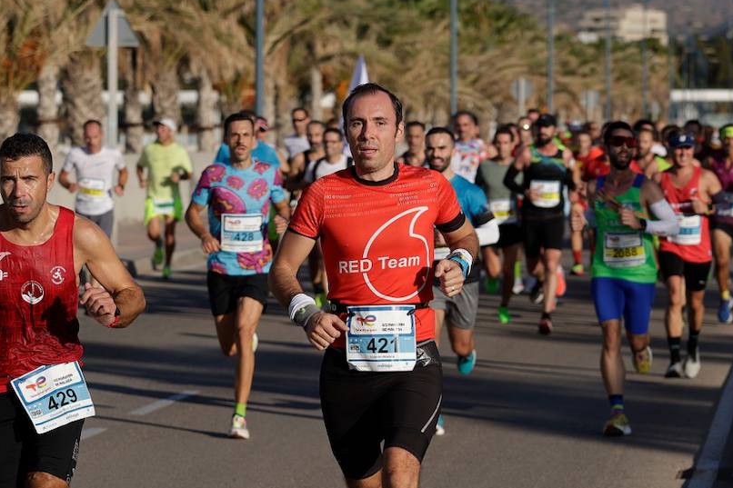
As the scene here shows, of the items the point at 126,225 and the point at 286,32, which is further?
the point at 286,32

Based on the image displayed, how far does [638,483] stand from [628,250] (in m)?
2.34

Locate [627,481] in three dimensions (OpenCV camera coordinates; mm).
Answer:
(1326, 1208, 9502)

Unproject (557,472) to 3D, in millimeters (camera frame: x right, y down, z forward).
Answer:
(998, 1195, 9772)

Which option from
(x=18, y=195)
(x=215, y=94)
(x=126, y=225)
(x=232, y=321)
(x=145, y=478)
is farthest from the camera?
(x=215, y=94)

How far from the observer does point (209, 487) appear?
9168 mm

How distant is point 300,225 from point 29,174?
0.90 meters

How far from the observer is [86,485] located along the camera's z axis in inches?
363

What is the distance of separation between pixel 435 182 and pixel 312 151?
12.5 metres

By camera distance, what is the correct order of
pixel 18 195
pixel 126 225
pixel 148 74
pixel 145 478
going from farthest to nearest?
pixel 148 74 → pixel 126 225 → pixel 145 478 → pixel 18 195

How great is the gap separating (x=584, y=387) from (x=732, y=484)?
3817mm

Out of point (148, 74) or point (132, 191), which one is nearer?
point (132, 191)

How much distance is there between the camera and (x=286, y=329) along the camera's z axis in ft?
55.3

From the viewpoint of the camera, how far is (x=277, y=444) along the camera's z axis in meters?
10.6

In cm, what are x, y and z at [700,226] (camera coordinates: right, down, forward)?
(257, -13, 1439)

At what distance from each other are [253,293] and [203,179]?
1014 millimetres

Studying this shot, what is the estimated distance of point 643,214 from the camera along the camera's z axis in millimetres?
11487

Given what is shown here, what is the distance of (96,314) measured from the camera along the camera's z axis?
19.5 ft

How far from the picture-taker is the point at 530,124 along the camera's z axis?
20247 mm

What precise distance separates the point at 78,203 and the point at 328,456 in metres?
8.71

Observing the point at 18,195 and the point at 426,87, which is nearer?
the point at 18,195

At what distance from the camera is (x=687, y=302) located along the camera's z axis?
49.1 feet

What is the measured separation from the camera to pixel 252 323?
36.0ft
